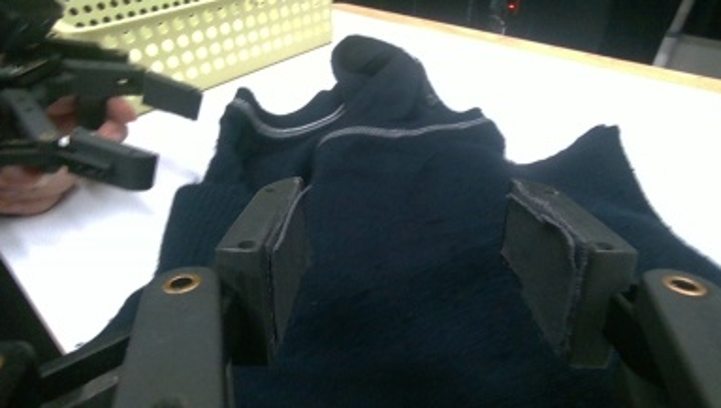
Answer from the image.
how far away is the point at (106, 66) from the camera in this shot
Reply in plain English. 26.8cm from the camera.
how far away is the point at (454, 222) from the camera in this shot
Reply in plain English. 21.1cm from the camera.
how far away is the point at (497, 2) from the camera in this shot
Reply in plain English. 179.0cm from the camera.
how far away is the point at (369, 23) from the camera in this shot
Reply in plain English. 56.6cm from the camera.
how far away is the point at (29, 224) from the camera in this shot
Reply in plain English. 27.0cm from the camera.
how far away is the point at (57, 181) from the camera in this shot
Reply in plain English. 27.2cm from the camera.
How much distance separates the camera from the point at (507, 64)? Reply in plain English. 44.0cm or so.
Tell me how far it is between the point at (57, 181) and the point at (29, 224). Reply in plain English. Around 3.3cm, point to point.
